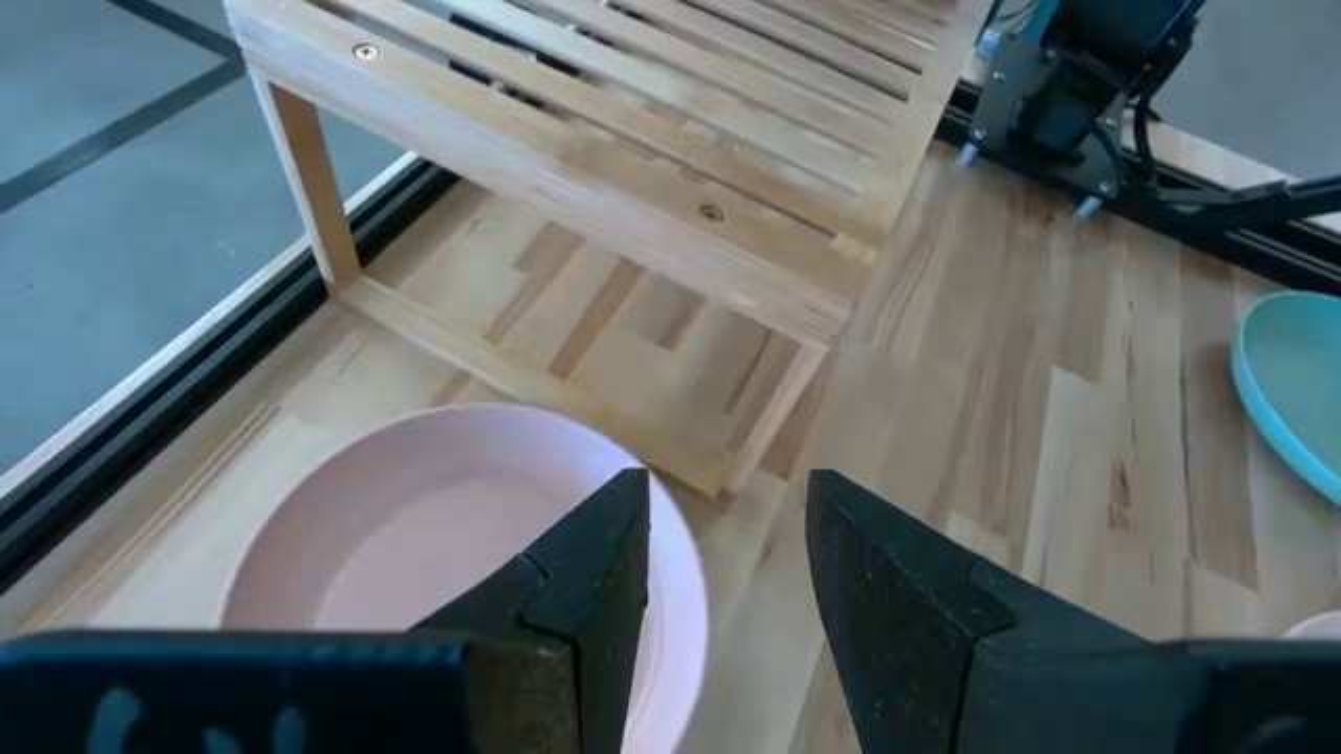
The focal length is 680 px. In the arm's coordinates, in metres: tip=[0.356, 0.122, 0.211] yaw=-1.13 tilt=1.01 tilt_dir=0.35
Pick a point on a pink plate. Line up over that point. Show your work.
Pink plate: at (430, 501)
Going straight down, the gripper lands at: (621, 745)
Error right in the picture ≈ -0.100 m
Error up in the picture ≈ 0.102 m
Picture right, in the arm's axes = (cos(yaw), sin(yaw)) = (cos(-1.13), sin(-1.13)) = (0.427, -0.904)
Picture up, in the arm's axes = (-sin(yaw), cos(yaw)) = (0.904, 0.427)
Move = error right × picture right + error up × picture up = -0.100 × (0.427, -0.904) + 0.102 × (0.904, 0.427) = (0.050, 0.134) m
Goal = tip + move = (0.356, 0.122) + (0.050, 0.134) = (0.406, 0.256) m
Distance to move = √(0.050² + 0.134²) = 0.143 m
Already lined up (within 0.02 m)? 0.143 ≥ 0.02, so no
